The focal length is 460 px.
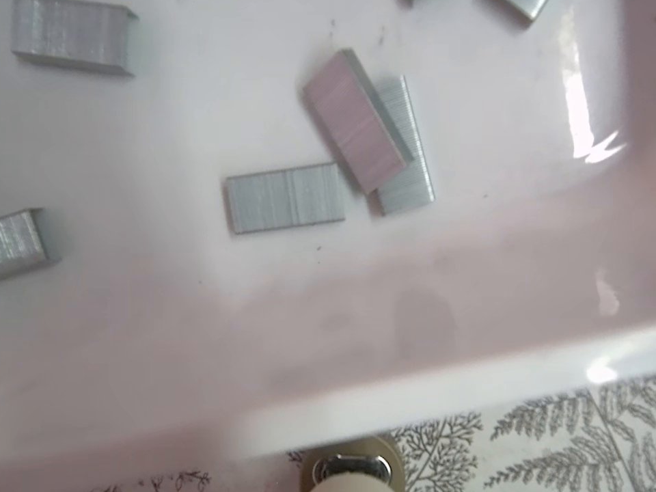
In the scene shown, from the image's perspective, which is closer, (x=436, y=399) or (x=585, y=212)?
(x=436, y=399)

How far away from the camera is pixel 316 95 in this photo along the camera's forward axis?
109mm

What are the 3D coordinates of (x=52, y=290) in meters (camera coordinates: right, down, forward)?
(-0.073, 0.011, 0.126)

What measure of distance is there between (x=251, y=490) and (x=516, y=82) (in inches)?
4.73

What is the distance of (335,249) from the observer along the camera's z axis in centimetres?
11.7

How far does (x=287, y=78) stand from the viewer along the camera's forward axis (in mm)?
115

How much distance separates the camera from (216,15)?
4.54 inches

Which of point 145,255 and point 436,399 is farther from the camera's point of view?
point 145,255

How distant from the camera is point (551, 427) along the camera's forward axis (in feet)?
0.376

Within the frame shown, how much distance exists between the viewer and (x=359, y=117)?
106 mm

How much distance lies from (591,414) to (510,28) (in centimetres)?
9.2

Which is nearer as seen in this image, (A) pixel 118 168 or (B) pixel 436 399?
(B) pixel 436 399

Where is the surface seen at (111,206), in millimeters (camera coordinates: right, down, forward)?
(-55, -9, 122)

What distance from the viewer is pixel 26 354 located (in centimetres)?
12.7

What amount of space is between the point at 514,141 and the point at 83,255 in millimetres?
112

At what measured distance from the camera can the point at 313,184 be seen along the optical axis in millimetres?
112

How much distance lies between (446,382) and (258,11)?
96mm

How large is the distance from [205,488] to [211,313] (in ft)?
0.156

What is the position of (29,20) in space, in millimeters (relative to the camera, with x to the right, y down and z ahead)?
(-69, -49, 116)

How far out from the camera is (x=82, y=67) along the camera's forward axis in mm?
119

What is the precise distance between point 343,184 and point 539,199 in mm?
48
